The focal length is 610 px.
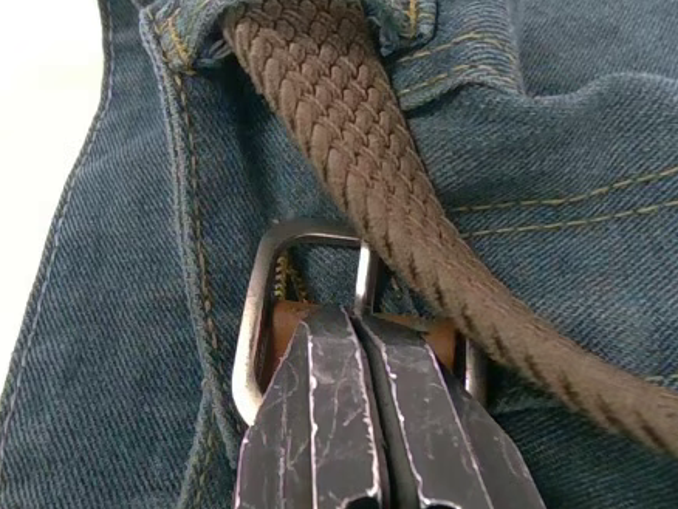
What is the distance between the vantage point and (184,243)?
107 millimetres

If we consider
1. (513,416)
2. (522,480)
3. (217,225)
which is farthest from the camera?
(217,225)

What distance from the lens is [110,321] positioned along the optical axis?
0.107m

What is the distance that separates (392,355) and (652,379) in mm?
39

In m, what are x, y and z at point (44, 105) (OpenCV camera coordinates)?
(-0.079, -0.040, 0.160)

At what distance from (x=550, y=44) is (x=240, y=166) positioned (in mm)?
81

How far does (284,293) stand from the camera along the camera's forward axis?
10.2cm

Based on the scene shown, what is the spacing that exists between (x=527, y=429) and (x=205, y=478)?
4.7cm

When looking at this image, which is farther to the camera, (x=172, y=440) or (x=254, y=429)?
(x=172, y=440)

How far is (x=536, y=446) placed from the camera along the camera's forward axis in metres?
0.085

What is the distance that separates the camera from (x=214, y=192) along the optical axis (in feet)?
0.360

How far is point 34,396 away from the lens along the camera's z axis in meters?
0.100

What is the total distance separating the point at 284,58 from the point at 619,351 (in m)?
0.067

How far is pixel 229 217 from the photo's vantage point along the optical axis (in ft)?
0.359

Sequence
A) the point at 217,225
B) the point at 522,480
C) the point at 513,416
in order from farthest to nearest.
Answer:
the point at 217,225
the point at 513,416
the point at 522,480

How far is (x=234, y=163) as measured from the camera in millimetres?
112

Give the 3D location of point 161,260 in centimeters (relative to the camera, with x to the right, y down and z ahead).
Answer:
(-3.3, 0.1, 11.2)

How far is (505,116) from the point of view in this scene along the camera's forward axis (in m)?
0.102

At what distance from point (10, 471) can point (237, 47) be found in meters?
0.077

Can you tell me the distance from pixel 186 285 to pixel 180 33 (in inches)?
1.71

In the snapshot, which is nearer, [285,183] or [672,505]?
[672,505]

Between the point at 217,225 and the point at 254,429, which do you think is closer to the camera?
the point at 254,429

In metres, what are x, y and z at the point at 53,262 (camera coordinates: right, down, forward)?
(-0.055, 0.002, 0.115)
